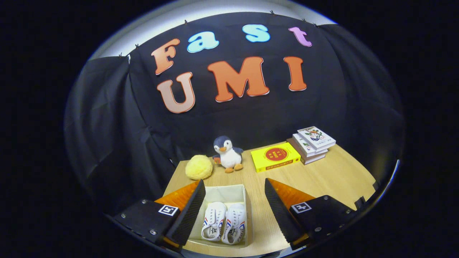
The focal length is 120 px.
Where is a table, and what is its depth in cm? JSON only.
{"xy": [322, 175], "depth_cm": 43.0}
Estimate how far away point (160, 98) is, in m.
0.75
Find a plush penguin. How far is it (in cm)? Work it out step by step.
Location: (228, 152)
Edges: (219, 157), (240, 148)
Span in the image = √((240 - 219)² + (157 - 148)²) = 23 px
Actual span ≈ 12.2 cm
Depth = focal length × actual span / span in the image = 120 × 12.2 / 23 = 63.7 cm
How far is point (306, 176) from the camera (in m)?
0.47
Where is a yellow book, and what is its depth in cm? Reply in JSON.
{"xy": [275, 157], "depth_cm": 61.9}
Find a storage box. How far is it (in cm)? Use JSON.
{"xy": [229, 193], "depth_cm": 36.6}
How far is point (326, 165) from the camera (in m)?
0.48
